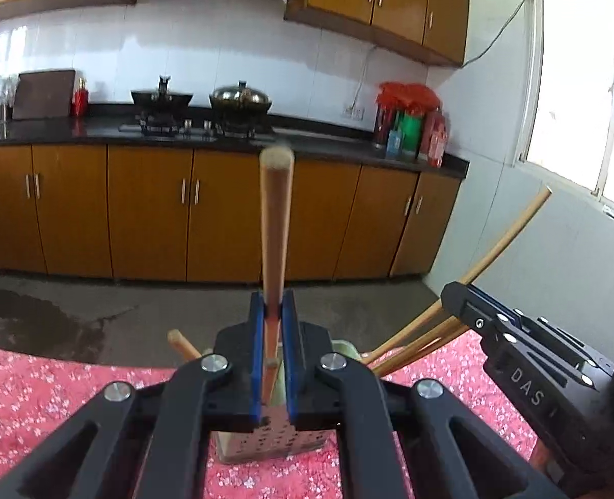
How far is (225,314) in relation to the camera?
1.46 m

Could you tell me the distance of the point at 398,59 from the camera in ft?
6.15

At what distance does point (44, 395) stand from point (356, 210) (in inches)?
60.77

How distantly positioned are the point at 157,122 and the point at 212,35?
662 millimetres

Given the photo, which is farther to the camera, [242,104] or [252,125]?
[252,125]

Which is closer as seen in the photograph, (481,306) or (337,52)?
(481,306)

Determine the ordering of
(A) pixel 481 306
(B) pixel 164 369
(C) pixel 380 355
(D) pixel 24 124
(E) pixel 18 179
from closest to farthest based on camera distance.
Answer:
(A) pixel 481 306 < (C) pixel 380 355 < (B) pixel 164 369 < (E) pixel 18 179 < (D) pixel 24 124

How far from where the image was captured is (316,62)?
1.72 meters

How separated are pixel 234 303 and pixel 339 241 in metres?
0.64

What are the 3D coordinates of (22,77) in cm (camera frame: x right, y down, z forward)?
(-166.1, -99.8, 104.4)

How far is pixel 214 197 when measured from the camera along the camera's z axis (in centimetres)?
134.5

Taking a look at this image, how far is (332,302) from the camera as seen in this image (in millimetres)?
1726

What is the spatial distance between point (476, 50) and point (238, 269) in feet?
6.62

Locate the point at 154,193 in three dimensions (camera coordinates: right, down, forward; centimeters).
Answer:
(-66.3, -24.0, 123.8)

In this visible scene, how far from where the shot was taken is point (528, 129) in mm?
1375

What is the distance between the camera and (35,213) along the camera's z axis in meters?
1.05

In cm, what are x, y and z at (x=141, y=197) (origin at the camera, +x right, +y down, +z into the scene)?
(-72.1, -22.2, 122.5)

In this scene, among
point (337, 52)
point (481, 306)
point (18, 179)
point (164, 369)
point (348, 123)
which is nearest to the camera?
point (481, 306)

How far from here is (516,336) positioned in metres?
0.13

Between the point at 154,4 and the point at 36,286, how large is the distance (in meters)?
1.71

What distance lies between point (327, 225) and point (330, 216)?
0.05m

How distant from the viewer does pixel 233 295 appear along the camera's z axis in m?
1.60

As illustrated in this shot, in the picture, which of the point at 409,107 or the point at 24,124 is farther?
the point at 409,107
